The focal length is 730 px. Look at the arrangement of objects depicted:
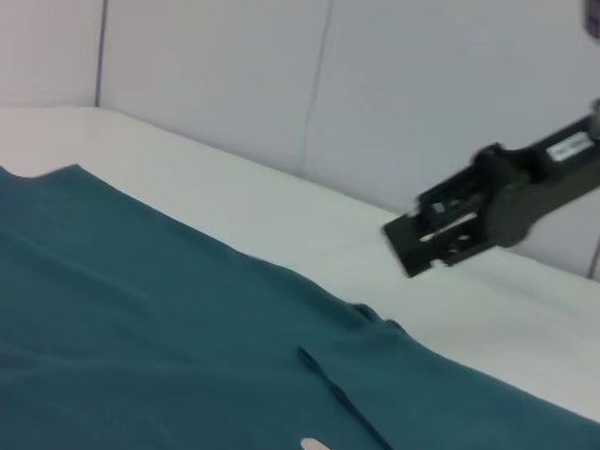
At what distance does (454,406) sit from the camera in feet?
1.388

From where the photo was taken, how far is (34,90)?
1043 millimetres

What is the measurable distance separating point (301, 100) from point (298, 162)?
3.20 inches

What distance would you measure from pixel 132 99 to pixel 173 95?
0.270ft

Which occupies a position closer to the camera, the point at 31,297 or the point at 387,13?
the point at 31,297

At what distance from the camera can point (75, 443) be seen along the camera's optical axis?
335 millimetres

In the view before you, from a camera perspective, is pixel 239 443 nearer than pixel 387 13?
Yes

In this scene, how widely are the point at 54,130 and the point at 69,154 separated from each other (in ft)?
0.372

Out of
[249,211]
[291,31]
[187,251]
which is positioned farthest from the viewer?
[291,31]

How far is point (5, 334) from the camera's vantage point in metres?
0.421

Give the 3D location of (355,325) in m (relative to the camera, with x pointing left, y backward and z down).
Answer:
(-0.039, -0.505, 0.070)

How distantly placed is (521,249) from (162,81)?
56.6 centimetres

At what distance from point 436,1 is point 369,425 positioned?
58.3cm

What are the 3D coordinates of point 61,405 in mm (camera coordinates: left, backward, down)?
(118, -362, 89)

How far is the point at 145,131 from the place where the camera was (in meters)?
1.048

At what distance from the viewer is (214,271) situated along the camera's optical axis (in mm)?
567

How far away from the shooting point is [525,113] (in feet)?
2.613

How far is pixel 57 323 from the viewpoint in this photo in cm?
44.4

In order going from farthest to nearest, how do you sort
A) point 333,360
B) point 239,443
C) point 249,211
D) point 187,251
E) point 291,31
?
1. point 291,31
2. point 249,211
3. point 187,251
4. point 333,360
5. point 239,443

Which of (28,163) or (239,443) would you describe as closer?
(239,443)

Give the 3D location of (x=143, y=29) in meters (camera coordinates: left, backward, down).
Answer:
(0.227, -1.076, -0.284)

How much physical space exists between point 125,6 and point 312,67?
335 millimetres

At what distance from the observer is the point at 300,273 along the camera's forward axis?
625 millimetres
